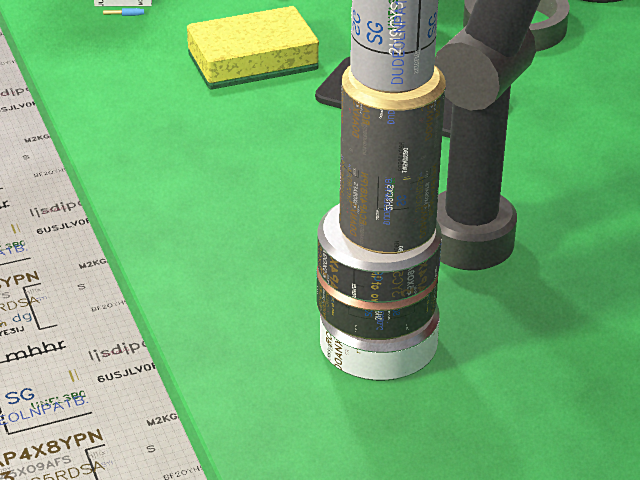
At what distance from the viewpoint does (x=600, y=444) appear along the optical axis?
42.19 inches

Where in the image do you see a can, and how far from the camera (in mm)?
(390, 164), 1013 mm

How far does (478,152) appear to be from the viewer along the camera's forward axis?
116.3cm

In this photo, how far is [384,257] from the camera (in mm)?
1060

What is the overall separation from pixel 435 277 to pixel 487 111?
13.5 cm

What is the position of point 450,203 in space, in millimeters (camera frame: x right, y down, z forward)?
(99, -28, 1205)

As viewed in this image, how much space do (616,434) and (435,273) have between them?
0.538ft

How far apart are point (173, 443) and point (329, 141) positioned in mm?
806

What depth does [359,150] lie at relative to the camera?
40.00 inches

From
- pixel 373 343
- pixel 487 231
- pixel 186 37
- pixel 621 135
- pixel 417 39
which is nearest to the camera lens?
pixel 417 39

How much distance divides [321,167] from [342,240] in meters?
0.256

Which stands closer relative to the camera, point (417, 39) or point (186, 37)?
point (417, 39)

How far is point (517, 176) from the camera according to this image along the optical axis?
4.315 ft

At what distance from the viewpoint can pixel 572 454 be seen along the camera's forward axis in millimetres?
1064

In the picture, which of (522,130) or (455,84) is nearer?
(455,84)

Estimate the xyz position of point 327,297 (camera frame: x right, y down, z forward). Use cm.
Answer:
(0.5, 4.0, 109.5)

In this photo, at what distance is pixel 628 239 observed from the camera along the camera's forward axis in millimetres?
1249

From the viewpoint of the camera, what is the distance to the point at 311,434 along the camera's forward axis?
1077 mm
